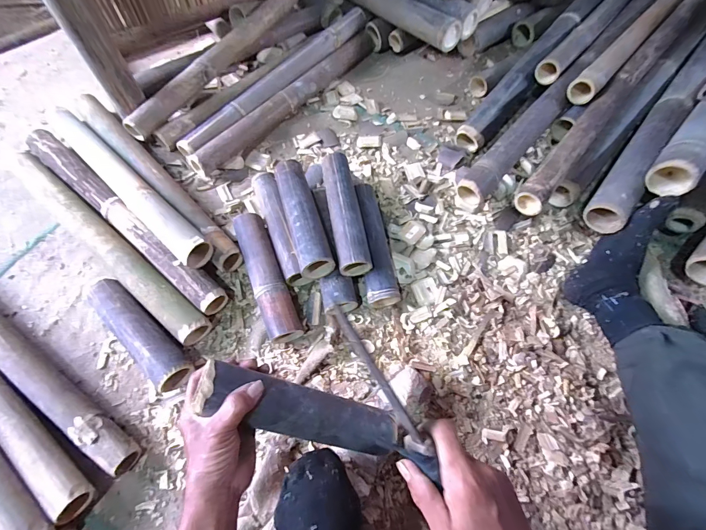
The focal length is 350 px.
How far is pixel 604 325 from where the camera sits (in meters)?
0.603

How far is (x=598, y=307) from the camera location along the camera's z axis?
2.013 ft

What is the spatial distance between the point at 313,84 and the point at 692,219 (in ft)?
2.918

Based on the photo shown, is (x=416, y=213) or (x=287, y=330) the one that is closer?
(x=287, y=330)

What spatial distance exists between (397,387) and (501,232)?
0.404 m

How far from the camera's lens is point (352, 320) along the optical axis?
64.1 centimetres

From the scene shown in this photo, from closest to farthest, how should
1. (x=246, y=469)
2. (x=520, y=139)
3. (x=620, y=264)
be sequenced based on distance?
1. (x=246, y=469)
2. (x=620, y=264)
3. (x=520, y=139)

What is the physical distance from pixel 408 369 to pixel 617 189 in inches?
19.71

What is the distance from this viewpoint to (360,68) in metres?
1.017

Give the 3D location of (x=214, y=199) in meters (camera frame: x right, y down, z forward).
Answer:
(-0.313, -0.147, 0.778)

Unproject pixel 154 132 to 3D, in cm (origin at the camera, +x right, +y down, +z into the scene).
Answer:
(-46.0, -30.8, 80.1)

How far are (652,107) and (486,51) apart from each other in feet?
1.546

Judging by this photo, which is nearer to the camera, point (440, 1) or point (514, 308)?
point (514, 308)

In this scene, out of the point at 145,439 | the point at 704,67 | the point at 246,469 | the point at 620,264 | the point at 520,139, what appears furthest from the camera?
the point at 704,67

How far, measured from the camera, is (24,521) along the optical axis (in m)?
0.441

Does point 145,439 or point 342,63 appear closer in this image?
point 145,439

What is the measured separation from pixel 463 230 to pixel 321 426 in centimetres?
49.6

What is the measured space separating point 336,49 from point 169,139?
0.515 m

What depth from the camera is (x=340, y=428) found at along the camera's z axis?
43.1cm

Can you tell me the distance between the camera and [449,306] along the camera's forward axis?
64.3cm

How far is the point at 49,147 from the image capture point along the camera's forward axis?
0.771m

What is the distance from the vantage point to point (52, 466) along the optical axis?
48.3 cm

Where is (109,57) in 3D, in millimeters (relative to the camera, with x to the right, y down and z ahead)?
(-497, -424, 705)
